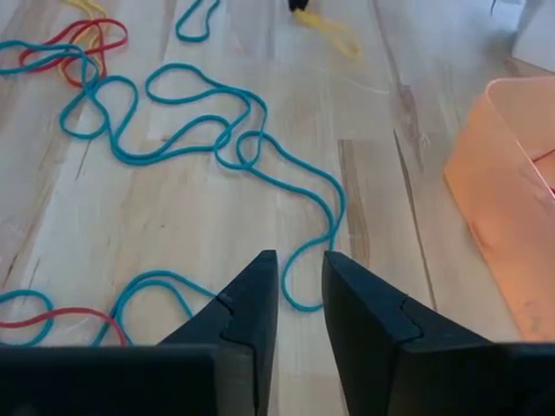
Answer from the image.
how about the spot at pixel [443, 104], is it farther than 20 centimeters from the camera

Yes

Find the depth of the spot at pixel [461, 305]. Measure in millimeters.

I'd estimate 214 millimeters.

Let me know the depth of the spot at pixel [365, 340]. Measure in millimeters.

I'd estimate 74 millimeters.

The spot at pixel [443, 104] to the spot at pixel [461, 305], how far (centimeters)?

Roughly 16.5 centimeters.

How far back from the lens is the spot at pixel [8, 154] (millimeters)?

Close to 227 millimeters.

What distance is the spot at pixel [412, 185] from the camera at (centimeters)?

Close to 25.4 centimeters.

